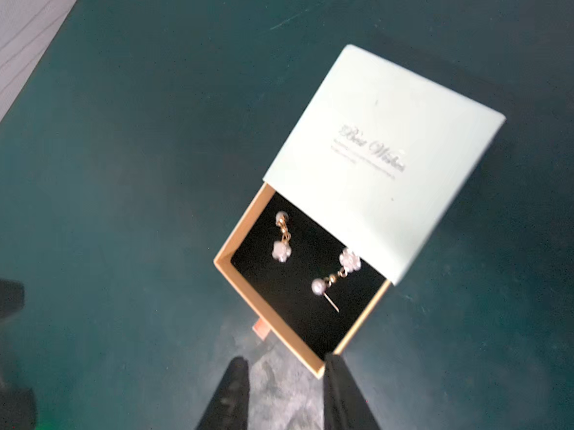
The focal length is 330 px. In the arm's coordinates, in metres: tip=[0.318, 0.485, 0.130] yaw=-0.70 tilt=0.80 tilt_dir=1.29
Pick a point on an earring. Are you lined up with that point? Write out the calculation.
Earring: pixel (281, 246)
Where the gripper would land if lowered straight down: (349, 336)
Gap right in the image ≈ -0.041 m
Gap up in the image ≈ 0.047 m
Image right, in the arm's axes = (cos(yaw), sin(yaw)) = (cos(-0.70), sin(-0.70)) = (0.765, -0.644)
Image up, in the arm's axes = (-sin(yaw), cos(yaw)) = (0.644, 0.765)
Move = gap right * image right + gap up * image up = -0.041 * (0.765, -0.644) + 0.047 * (0.644, 0.765) = (-0.001, 0.062) m
Target = tip + move = (0.318, 0.485) + (-0.001, 0.062) = (0.317, 0.547) m
Distance to move = sqrt((-0.001)^2 + 0.062^2) = 0.062 m
Lined up (within 0.02 m)? 0.062 >= 0.02, so no
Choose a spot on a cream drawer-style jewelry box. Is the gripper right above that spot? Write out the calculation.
Cream drawer-style jewelry box: pixel (388, 141)
Where the gripper would land if lowered straight down: (349, 336)
Gap right in the image ≈ 0.029 m
Gap up in the image ≈ 0.094 m
Image right, in the arm's axes = (cos(yaw), sin(yaw)) = (cos(-0.70), sin(-0.70)) = (0.765, -0.644)
Image up, in the arm's axes = (-sin(yaw), cos(yaw)) = (0.644, 0.765)
Move = gap right * image right + gap up * image up = 0.029 * (0.765, -0.644) + 0.094 * (0.644, 0.765) = (0.083, 0.053) m
Target = tip + move = (0.318, 0.485) + (0.083, 0.053) = (0.401, 0.538) m
Distance to move = sqrt(0.083^2 + 0.053^2) = 0.098 m
Lined up (within 0.02 m)? 0.098 >= 0.02, so no
